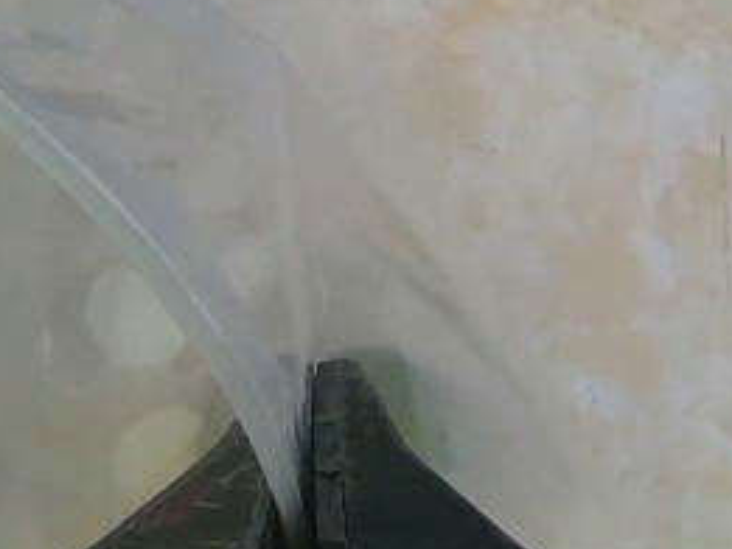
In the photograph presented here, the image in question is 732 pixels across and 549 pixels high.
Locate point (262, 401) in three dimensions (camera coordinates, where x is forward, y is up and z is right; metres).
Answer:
(0.118, -0.014, -0.011)

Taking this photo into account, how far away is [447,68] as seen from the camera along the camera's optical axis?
0.399 metres

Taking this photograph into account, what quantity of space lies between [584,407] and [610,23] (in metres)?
0.151

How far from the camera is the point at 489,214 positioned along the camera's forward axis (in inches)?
15.11

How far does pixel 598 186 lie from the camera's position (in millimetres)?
397

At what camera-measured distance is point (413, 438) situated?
352 mm

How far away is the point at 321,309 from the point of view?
353 mm

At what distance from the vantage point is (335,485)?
0.100 m

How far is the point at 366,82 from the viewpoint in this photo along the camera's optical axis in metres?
0.390

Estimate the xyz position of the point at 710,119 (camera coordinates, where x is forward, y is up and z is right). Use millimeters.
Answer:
(417, 59, 131)

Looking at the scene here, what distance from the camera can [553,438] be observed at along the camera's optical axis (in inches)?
14.31

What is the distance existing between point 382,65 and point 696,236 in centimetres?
12.9

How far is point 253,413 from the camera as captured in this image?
11.5 centimetres

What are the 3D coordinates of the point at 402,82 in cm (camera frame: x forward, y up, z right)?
(39.3, 6.9, 1.3)
